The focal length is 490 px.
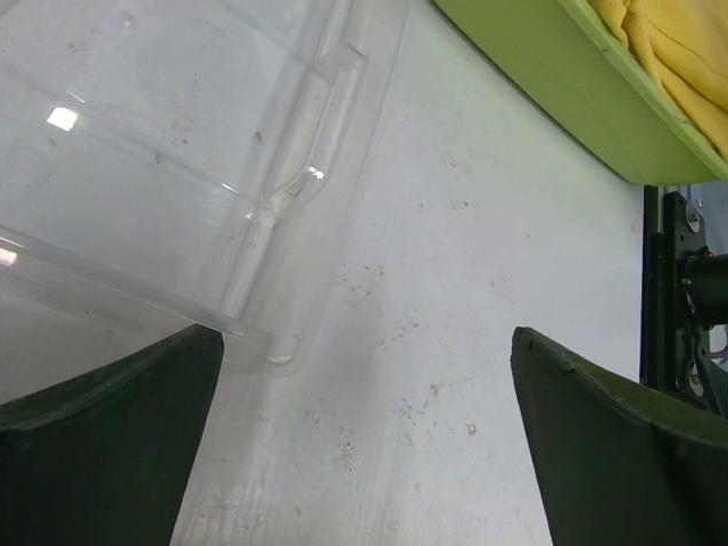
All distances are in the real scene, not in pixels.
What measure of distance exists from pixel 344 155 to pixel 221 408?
0.13 meters

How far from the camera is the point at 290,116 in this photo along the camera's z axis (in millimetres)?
232

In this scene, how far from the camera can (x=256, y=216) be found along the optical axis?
213 mm

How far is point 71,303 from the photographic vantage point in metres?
0.17

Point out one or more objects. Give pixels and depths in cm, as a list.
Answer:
- smooth green plastic tray [572,91]: 32.7 cm
- matt white table [449,284]: 27.2 cm
- box [131,171]: 18.7 cm

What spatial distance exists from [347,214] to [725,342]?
44.6 cm

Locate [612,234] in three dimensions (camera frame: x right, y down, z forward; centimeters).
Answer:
(20.1, -3.1, 39.0)

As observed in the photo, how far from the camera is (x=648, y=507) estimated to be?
0.229ft

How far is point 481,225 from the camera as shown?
0.977ft

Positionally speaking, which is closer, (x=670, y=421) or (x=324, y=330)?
(x=670, y=421)

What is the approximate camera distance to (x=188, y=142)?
20.2cm

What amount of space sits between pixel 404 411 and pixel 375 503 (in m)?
0.04

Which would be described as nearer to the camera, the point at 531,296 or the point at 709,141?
the point at 531,296

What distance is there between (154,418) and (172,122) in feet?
0.44

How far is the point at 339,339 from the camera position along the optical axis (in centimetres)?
22.5

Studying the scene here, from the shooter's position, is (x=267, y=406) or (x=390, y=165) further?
(x=390, y=165)

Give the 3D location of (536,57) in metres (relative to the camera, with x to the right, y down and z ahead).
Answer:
(0.111, -0.138, 0.311)

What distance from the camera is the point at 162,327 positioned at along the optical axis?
7.21 inches
